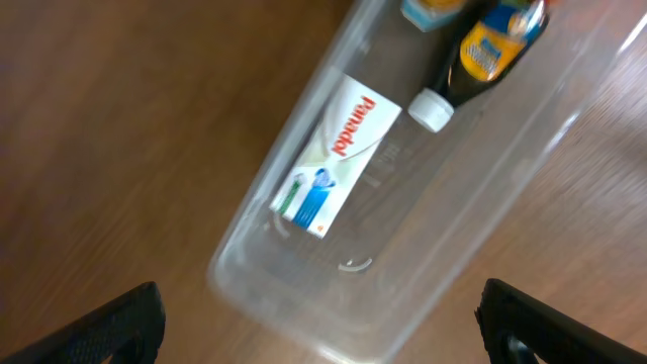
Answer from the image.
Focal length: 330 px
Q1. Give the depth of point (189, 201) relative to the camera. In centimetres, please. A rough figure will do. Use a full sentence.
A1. From where the picture was taken, point (189, 201) is about 31 centimetres away.

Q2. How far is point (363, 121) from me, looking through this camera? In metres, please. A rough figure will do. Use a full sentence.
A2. Seen from the camera, point (363, 121) lies at a depth of 0.25 metres.

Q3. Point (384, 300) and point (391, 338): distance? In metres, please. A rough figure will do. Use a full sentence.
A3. Point (384, 300) and point (391, 338) are 0.04 metres apart.

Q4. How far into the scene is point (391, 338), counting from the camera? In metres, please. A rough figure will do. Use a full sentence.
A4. In this image, the depth of point (391, 338) is roughly 0.32 metres.

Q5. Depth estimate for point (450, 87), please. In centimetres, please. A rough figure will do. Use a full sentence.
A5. The distance between the lens and point (450, 87) is 24 centimetres.

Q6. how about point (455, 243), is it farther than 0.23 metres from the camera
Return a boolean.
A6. true

